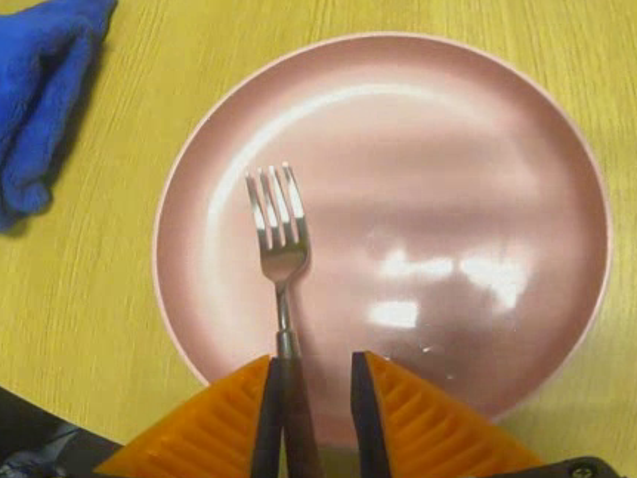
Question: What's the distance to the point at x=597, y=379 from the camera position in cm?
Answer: 16.8 cm

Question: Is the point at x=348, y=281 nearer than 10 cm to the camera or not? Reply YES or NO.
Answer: NO

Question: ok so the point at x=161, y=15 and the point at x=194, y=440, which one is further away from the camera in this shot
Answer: the point at x=161, y=15

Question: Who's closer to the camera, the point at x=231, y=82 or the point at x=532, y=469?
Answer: the point at x=532, y=469

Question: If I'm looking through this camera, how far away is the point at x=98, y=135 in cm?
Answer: 26.7 cm

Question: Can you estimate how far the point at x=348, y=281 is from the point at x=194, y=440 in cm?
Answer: 11.4 cm

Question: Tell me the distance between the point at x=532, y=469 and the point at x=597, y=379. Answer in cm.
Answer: 11.8 cm

